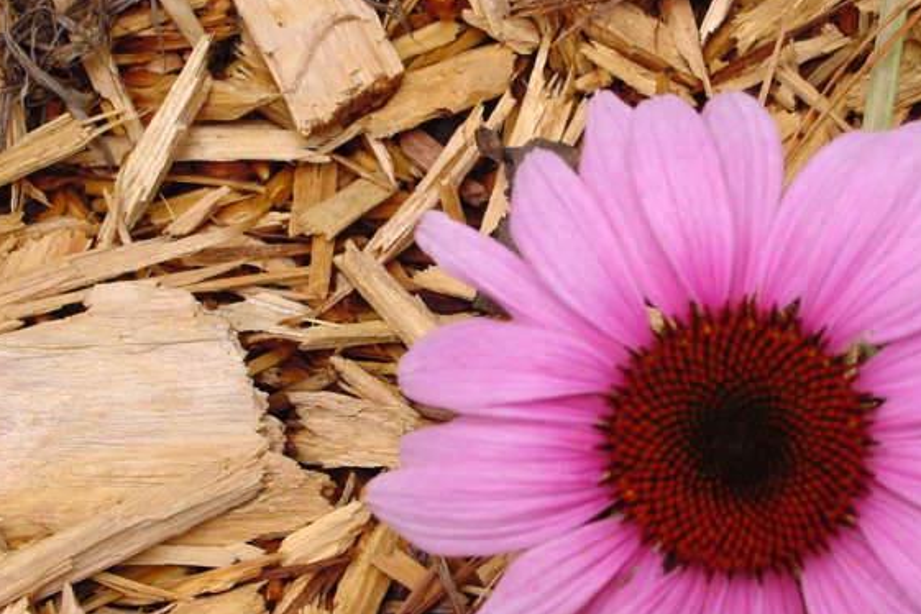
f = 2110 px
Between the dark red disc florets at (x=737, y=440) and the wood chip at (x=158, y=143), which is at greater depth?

the wood chip

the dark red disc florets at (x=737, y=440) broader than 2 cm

yes

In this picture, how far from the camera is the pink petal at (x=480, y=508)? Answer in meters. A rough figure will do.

0.27 m

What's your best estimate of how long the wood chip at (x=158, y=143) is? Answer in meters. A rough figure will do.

0.04 m

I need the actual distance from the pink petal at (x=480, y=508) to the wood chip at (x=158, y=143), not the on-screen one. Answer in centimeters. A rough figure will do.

11 cm

